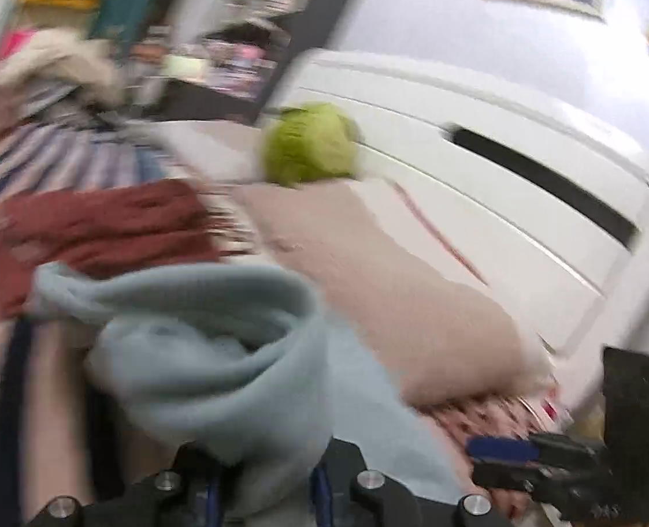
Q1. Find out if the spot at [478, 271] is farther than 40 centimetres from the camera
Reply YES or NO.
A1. YES

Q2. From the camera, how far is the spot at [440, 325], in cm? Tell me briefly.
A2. The spot at [440, 325] sits about 39.6 centimetres away.

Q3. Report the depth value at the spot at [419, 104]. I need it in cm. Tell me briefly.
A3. About 93.4 centimetres.

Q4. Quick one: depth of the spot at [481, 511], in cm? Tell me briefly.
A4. It's about 6.3 centimetres away.

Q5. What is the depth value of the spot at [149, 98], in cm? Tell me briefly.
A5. The spot at [149, 98] sits about 146.5 centimetres away.

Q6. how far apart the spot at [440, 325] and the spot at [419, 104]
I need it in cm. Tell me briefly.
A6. That's roughly 77.2 centimetres.

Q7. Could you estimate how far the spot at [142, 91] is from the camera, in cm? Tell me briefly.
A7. That's 159.7 centimetres.

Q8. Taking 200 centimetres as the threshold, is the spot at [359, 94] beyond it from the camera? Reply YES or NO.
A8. NO

